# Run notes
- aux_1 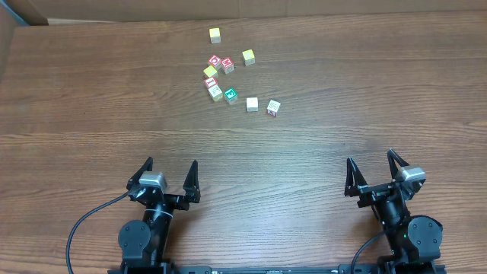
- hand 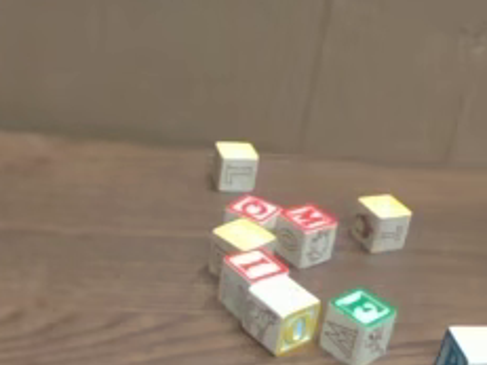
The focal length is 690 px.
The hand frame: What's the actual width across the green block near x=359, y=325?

Around 3.9 cm.

